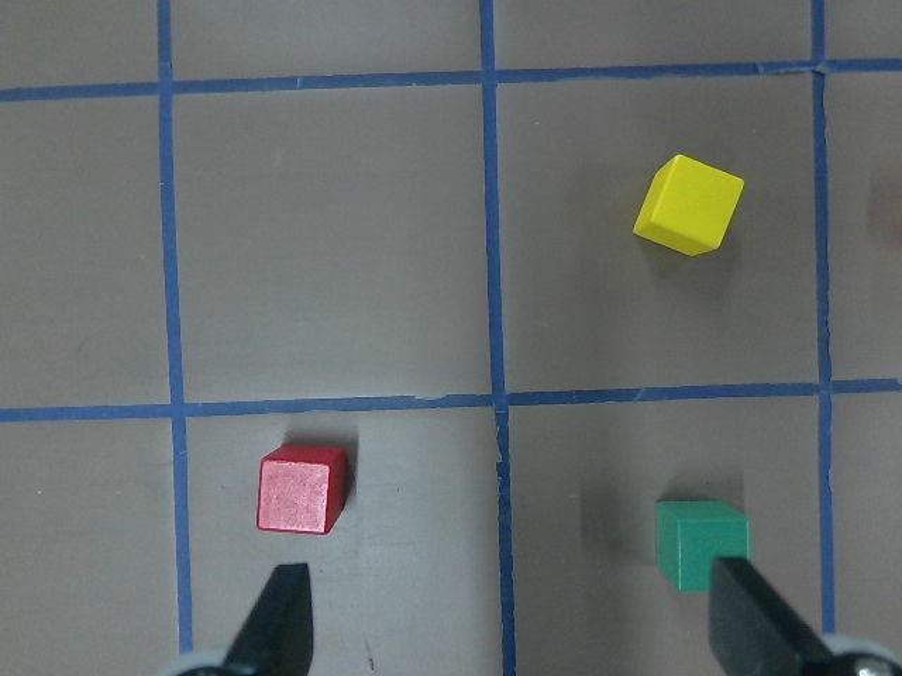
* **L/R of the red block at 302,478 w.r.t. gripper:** left
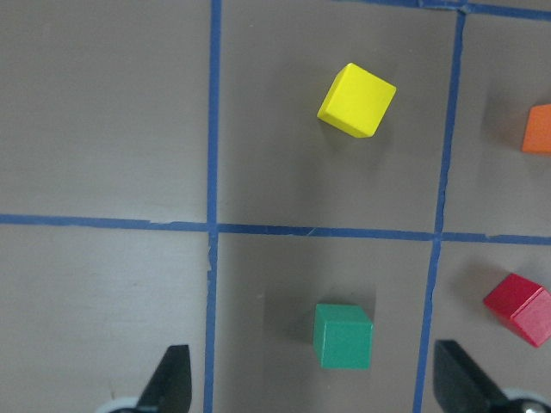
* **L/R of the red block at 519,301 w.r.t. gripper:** right
